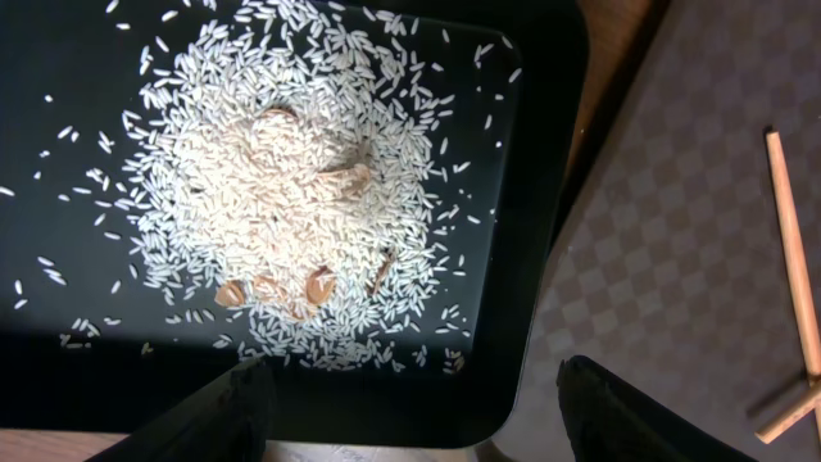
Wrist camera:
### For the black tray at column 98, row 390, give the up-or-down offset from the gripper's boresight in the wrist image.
Down: 7 centimetres

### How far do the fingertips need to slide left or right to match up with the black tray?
Left: 14 centimetres

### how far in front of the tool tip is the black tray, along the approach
6 centimetres

